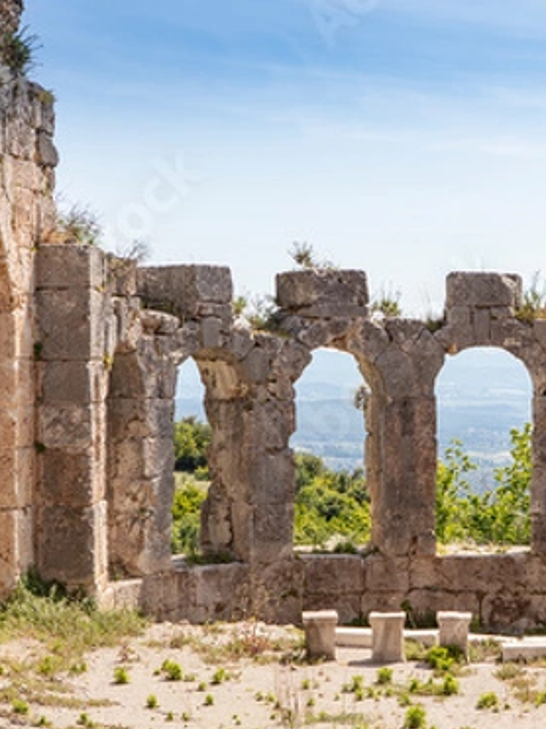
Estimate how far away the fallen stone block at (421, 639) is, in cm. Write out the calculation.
Opposite edges: (404, 638), (438, 637)
Real span ≈ 33.8 cm
Apparent span = √((438 - 404)² + (638 - 637)²) = 34 px
Focal length ≈ 1440 px
Distance from the camera = focal length · real span / apparent span = 1440 · 33.8 / 34 = 1431.5 cm
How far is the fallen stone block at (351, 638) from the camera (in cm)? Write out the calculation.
Opposite edges: (335, 637), (372, 638)
Real span ≈ 36.8 cm
Apparent span = √((372 - 335)² + (638 - 637)²) = 37 px
Distance from the camera = focal length · real span / apparent span = 1440 · 36.8 / 37 = 1432.2 cm
